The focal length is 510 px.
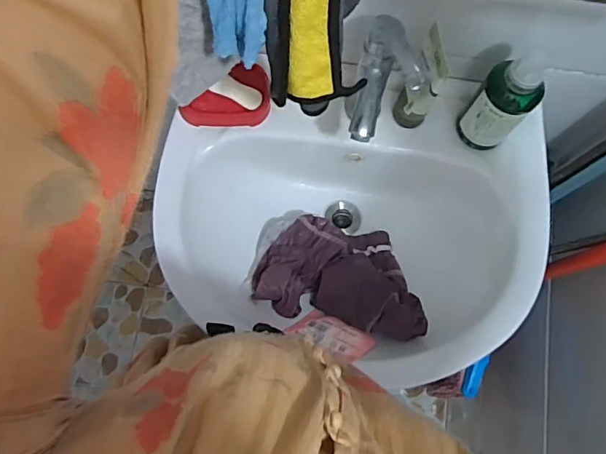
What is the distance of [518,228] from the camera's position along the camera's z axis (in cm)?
71.9

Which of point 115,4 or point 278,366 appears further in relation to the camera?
point 278,366

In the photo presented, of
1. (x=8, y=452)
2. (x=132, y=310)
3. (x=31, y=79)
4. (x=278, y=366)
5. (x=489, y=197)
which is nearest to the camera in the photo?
(x=31, y=79)

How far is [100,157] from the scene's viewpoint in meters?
0.14

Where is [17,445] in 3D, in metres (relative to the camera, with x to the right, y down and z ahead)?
(-0.086, 0.066, 0.151)

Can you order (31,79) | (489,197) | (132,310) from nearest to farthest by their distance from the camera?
1. (31,79)
2. (489,197)
3. (132,310)

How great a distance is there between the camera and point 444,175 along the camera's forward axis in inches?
31.53

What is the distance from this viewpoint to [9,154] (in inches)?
4.83

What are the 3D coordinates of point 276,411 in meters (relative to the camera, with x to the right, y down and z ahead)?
(-0.014, 0.099, 0.272)

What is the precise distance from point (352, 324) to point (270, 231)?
0.634 ft

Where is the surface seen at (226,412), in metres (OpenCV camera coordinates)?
(-0.037, 0.089, 0.244)

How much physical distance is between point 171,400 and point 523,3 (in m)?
0.63

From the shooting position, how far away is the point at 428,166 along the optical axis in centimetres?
81.8

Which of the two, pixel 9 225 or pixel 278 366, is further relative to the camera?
pixel 278 366

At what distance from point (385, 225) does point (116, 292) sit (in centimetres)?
101.0

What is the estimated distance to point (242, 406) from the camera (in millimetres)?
256

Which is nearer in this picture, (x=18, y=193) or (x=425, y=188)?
(x=18, y=193)

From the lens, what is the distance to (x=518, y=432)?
1.28 m

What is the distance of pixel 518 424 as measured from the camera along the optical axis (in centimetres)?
128.0

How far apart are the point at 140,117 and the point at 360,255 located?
2.192ft

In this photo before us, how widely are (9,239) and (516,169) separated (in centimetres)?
72.6

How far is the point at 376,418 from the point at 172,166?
50.4 cm

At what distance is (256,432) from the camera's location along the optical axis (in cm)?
24.7
